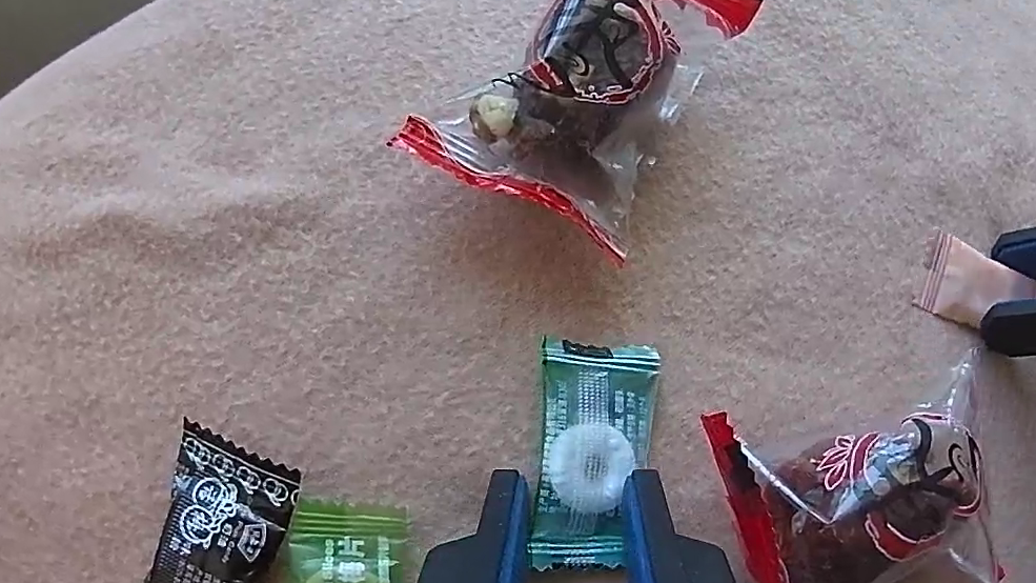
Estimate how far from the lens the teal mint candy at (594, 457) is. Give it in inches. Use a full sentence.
The distance from the camera to the teal mint candy at (594, 457) is 4.9in.

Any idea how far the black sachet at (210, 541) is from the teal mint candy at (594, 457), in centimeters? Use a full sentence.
Measured point to point, the black sachet at (210, 541) and the teal mint candy at (594, 457) are 7.8cm apart.

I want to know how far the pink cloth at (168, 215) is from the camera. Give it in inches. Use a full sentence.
In camera coordinates, the pink cloth at (168, 215) has a depth of 5.0in.

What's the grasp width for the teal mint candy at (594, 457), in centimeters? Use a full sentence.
The width across the teal mint candy at (594, 457) works out to 2.2cm.

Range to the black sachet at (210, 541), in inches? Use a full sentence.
The range from the camera to the black sachet at (210, 541) is 4.1in.

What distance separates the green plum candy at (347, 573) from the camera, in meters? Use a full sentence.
The depth of the green plum candy at (347, 573) is 0.109m.

